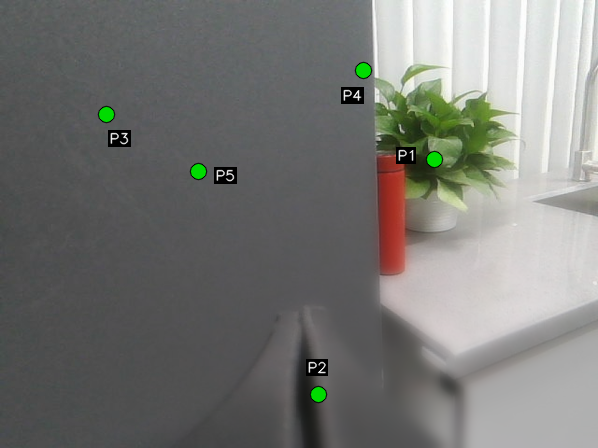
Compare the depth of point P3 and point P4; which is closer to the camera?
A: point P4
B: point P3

B

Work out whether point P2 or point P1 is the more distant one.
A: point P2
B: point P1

B

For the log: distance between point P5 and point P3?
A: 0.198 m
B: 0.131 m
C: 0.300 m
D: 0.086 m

D

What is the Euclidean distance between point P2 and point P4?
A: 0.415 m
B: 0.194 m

A

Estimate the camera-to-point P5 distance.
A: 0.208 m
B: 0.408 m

B

